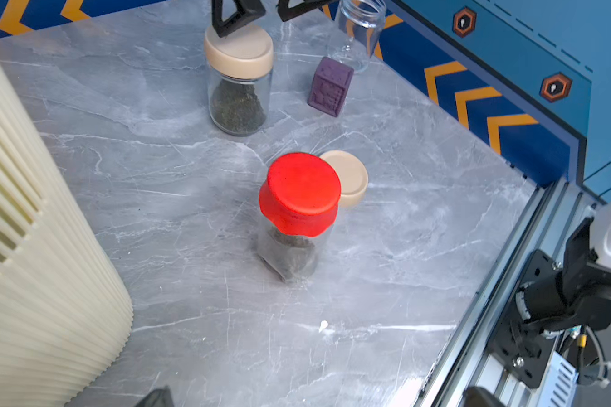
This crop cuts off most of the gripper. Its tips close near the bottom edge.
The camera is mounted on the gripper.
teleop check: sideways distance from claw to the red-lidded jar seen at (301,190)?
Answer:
Left: 1.6 cm.
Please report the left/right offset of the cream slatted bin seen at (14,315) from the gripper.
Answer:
Left: 14.0 cm.
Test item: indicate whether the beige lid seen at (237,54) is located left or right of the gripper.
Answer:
Left.
